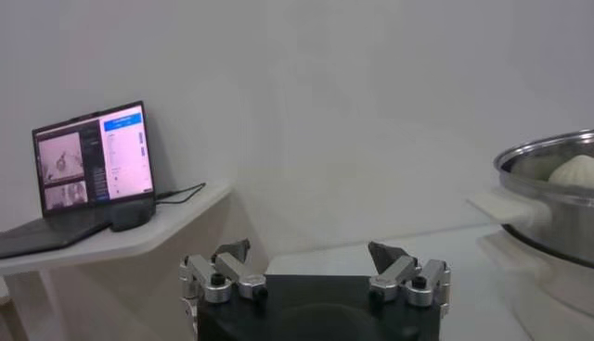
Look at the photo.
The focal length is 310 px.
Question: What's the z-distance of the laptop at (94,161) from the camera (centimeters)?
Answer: 77.3 cm

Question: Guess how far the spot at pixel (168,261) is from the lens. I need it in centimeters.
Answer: 84.7 cm

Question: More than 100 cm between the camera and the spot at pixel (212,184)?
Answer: no

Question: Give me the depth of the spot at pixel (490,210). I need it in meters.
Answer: 0.316 m

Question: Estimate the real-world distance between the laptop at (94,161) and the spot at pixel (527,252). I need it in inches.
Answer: 35.3 in

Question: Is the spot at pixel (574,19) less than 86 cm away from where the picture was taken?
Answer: yes

